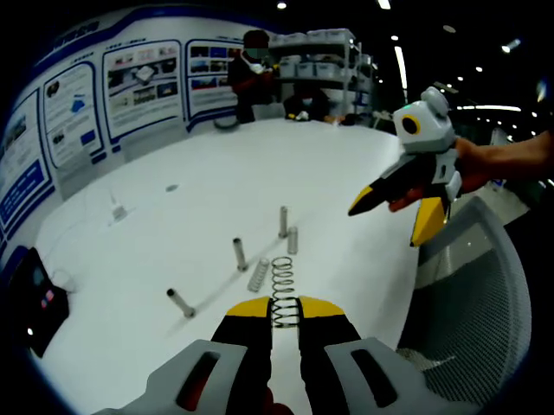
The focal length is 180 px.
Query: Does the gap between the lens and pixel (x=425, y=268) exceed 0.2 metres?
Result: Yes
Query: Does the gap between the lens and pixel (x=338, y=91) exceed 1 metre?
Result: Yes
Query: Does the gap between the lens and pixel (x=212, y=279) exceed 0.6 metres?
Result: No
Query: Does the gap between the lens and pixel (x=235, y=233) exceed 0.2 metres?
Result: Yes
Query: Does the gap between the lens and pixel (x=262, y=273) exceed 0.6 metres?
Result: No
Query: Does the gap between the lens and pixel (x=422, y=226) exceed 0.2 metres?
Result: No
